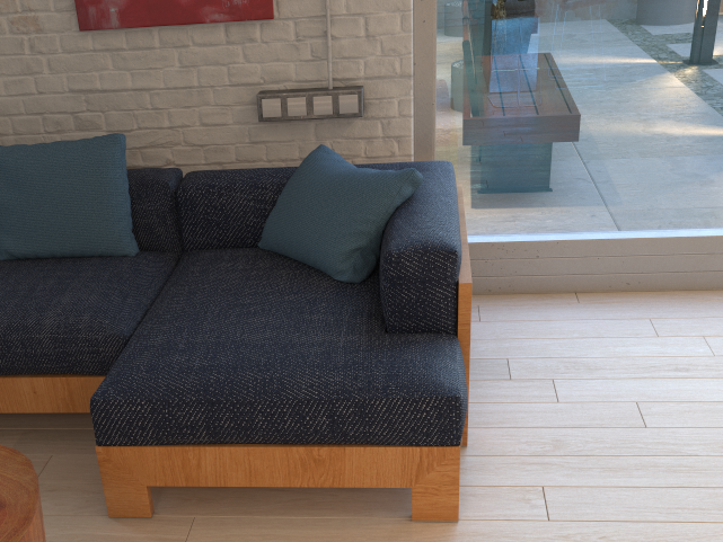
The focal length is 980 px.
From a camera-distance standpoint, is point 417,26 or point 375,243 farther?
point 417,26

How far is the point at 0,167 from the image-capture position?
356 centimetres

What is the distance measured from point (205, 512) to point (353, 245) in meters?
1.00

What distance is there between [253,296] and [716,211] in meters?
2.04

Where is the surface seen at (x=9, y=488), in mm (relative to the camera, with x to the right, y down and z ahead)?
(-763, 461, 2043)

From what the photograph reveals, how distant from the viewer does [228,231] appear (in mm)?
3688

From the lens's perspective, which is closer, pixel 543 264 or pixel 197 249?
pixel 197 249

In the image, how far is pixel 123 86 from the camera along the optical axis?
4008 millimetres

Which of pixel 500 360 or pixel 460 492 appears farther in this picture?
pixel 500 360

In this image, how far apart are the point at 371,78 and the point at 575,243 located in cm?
105

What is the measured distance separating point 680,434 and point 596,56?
1573mm

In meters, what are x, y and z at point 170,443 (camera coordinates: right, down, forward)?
(-0.52, 0.46, 2.62)

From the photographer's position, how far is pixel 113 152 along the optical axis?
11.6 ft

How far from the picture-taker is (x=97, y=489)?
2861mm

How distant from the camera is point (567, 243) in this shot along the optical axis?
13.6 feet

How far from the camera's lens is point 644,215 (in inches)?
164

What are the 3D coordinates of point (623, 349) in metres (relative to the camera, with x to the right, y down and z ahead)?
(0.95, 0.29, 3.67)

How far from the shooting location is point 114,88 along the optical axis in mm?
4013

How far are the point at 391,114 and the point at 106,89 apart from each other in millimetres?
1120

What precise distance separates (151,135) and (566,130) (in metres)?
1.63

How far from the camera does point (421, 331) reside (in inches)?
115

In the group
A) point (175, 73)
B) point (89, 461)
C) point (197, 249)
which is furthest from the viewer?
point (175, 73)

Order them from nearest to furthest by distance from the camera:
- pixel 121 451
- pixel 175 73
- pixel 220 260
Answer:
pixel 121 451 → pixel 220 260 → pixel 175 73
